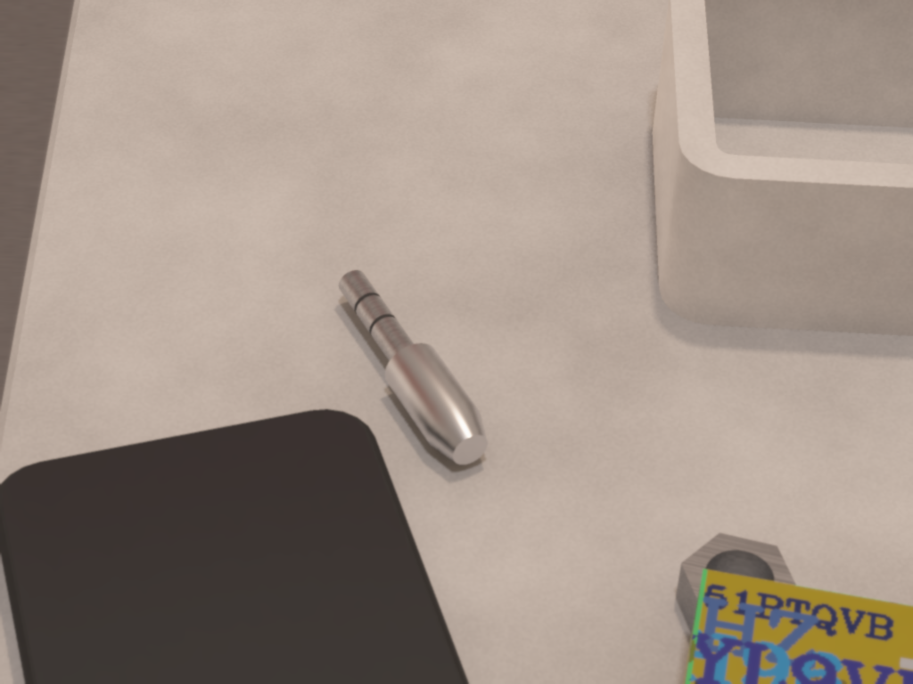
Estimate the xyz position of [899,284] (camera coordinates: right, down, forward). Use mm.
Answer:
(94, -12, 438)

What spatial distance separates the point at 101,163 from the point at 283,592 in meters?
0.145

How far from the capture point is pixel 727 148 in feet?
1.605

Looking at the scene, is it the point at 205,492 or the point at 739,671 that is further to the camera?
the point at 205,492

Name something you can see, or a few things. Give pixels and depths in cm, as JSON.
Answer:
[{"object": "plug", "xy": [419, 378], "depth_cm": 41.6}]

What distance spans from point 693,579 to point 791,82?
156mm

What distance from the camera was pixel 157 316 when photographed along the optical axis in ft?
1.457

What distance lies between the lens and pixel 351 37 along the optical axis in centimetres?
52.2

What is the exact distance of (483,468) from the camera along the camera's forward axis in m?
0.414

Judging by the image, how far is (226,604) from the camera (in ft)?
1.234

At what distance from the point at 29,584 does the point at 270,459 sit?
54 millimetres

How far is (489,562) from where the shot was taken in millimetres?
396

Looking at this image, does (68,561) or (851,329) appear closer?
(68,561)

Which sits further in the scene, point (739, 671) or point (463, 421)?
point (463, 421)

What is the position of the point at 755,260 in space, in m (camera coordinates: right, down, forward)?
(0.063, -0.017, 0.435)

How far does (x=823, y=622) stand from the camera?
35.5 centimetres

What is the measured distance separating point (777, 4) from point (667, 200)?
61 millimetres

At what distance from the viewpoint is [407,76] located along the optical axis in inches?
20.12
